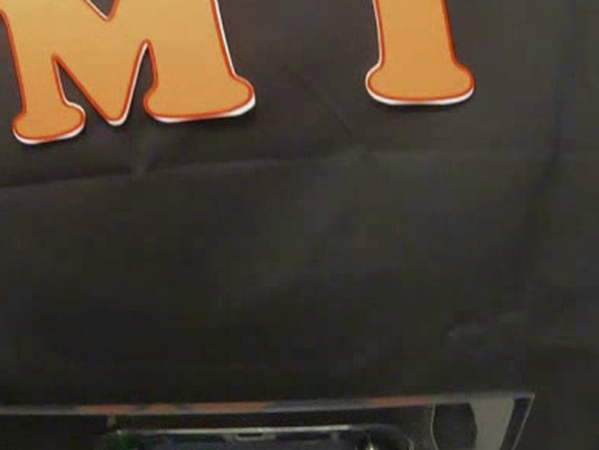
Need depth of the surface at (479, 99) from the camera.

71.3 cm

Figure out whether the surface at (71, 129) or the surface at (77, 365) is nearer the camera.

The surface at (71, 129)

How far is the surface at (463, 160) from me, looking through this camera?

73.5 cm

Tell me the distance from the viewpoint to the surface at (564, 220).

75.9 cm

